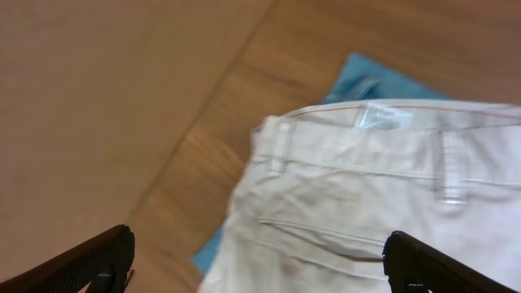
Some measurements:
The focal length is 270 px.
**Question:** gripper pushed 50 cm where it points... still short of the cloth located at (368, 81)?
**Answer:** no

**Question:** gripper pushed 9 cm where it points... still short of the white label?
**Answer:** yes

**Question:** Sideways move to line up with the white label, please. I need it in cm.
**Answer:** right: 10.3 cm

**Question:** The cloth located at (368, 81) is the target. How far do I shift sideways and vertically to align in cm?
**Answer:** right: 12.9 cm, then up: 0.3 cm

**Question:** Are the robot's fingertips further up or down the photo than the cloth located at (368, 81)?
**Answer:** down

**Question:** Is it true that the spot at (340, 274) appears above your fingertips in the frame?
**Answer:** no

